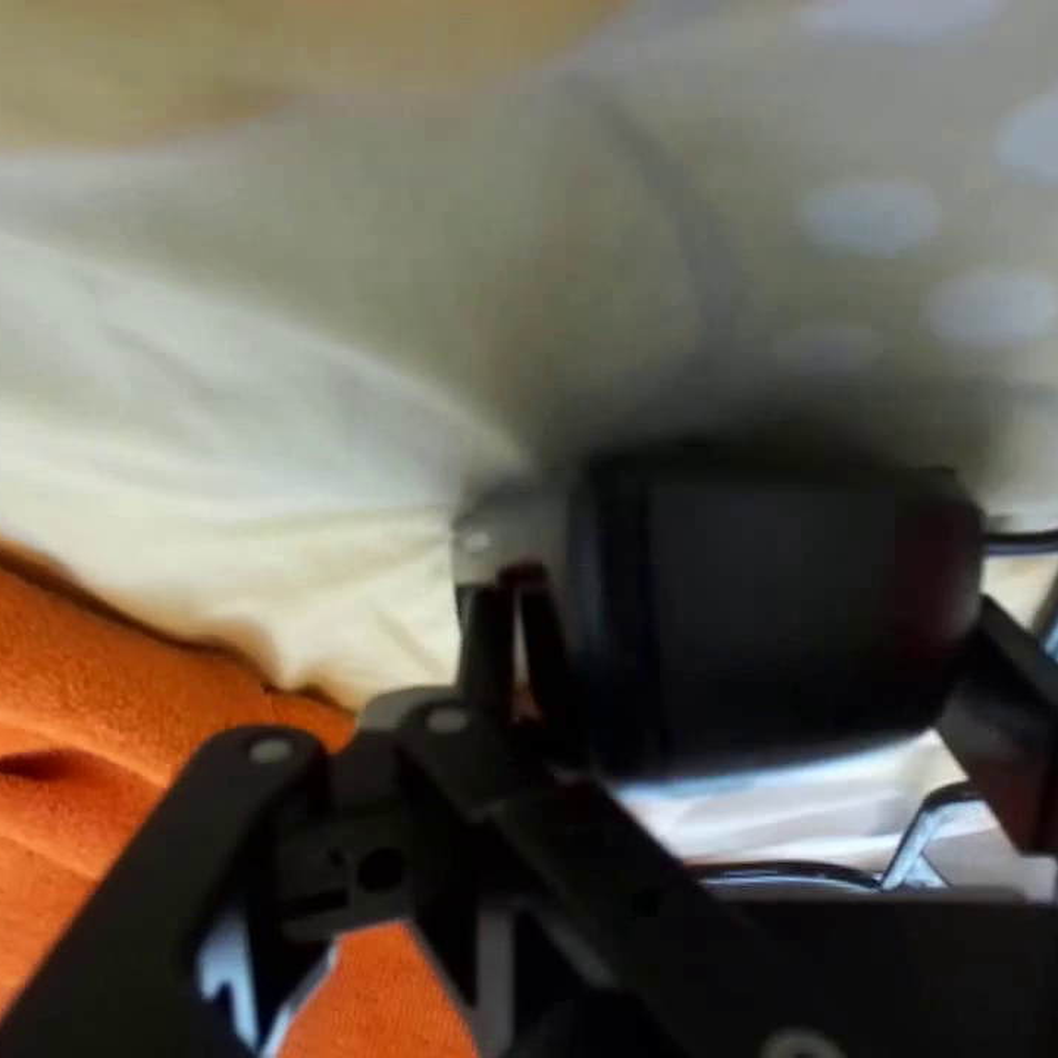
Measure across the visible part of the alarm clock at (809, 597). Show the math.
True size ≈ 5.6 cm
Opposite edges: (559, 624), (979, 579)
Size in the image = √((979 - 559)² + (624 - 579)²) = 422 px
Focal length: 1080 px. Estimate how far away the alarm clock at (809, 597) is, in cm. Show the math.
Depth = focal length × true size / size in the image = 1080 × 5.6 / 422 = 14.3 cm
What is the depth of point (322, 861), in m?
0.112
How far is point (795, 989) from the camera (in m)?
0.074
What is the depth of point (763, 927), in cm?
8.8
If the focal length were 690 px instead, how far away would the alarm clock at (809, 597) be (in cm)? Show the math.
Depth = focal length × true size / size in the image = 690 × 5.6 / 422 = 9.2 cm
